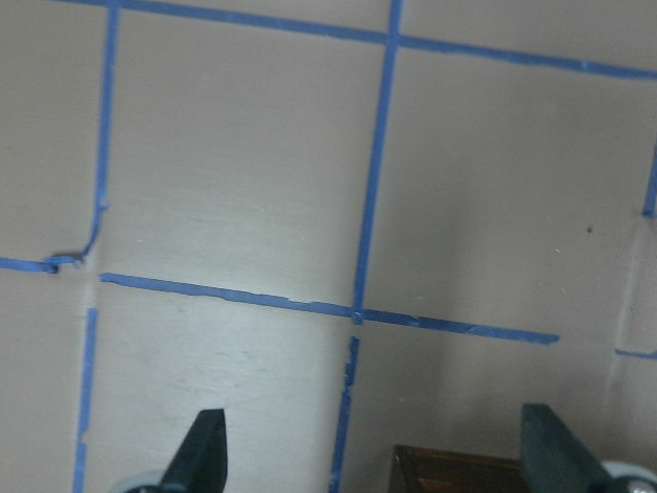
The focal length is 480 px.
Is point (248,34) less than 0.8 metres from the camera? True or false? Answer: True.
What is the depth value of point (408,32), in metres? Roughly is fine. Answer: Its depth is about 0.42 metres.
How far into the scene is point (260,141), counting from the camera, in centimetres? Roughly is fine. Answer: 43 centimetres or so.
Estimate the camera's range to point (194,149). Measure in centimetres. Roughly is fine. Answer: Point (194,149) sits about 43 centimetres away.
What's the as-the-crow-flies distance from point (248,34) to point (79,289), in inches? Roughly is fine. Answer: 11 inches or so.
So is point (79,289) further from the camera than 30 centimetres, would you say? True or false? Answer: True.
